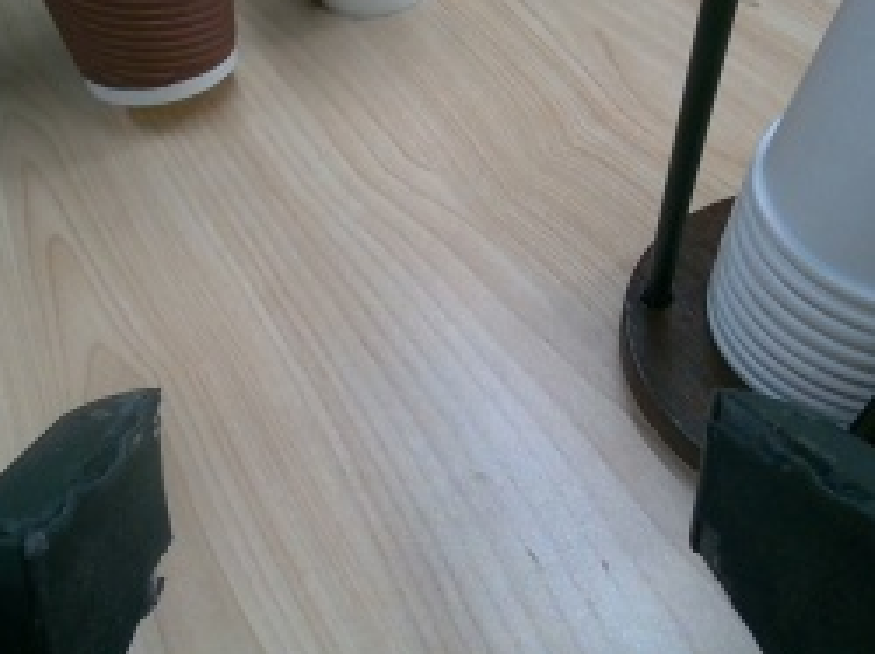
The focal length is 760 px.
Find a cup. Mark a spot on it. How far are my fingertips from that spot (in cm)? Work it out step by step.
Where the fingertips would meet: at (429, 439), depth ~ 11.2 cm
Cup: at (145, 26), depth ~ 26.4 cm
Forward = object depth - fingertip depth = 26.4 - 11.2 = 15.2 cm
Right of the fingertips ~ -8.7 cm
Down from the fingertips ~ -13.5 cm
Distance = sqrt(forward**2 + right**2 + down**2) = sqrt(15.2**2 + (-8.7)**2 + (-13.5)**2) = 22.1 cm
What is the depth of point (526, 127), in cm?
27.6
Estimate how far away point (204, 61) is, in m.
0.284
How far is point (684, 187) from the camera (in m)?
0.174
